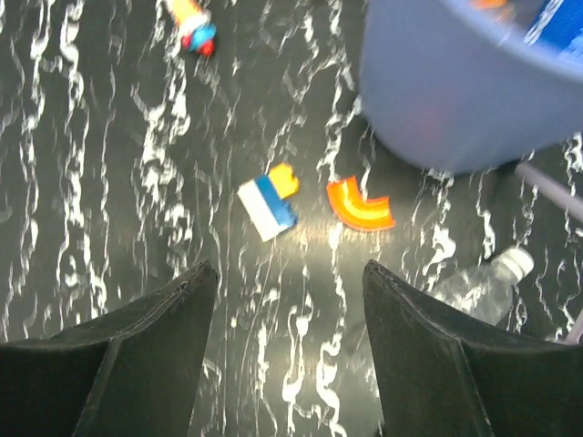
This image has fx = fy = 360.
The gap from the gripper tips to the blue bin at column 462, row 99 is around 16.0 centimeters.
